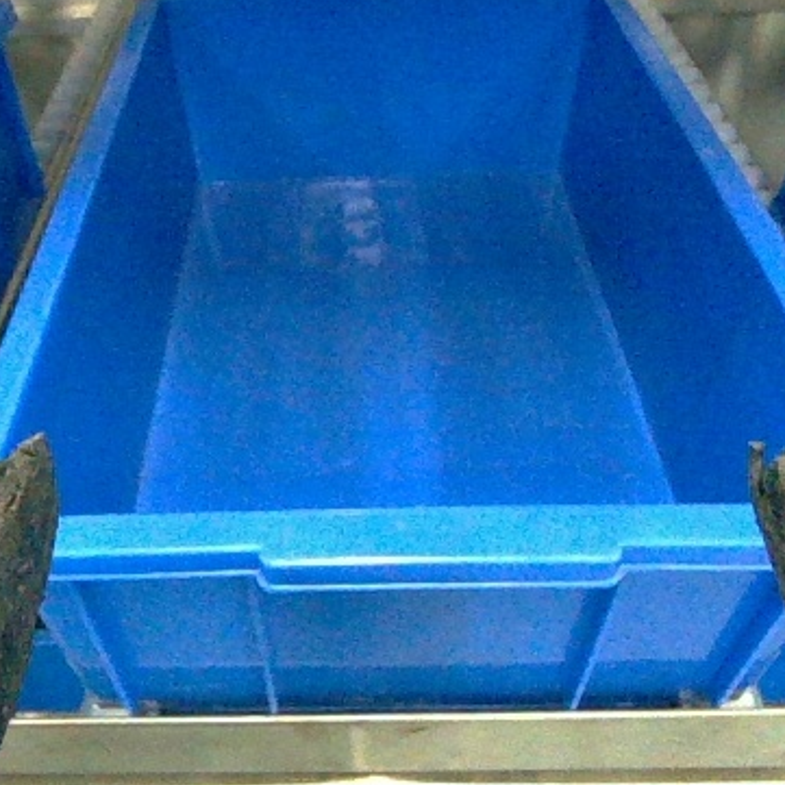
Test item: indicate whether the bare box @ column 438, row 564 is located left or right of the gripper.
right
How much more forward travel do the fingers need to be level with the bare box @ column 438, row 564?
5.1 inches
wrist view, how much up or down to line the jaws with the bare box @ column 438, row 564?
down by 6.4 inches
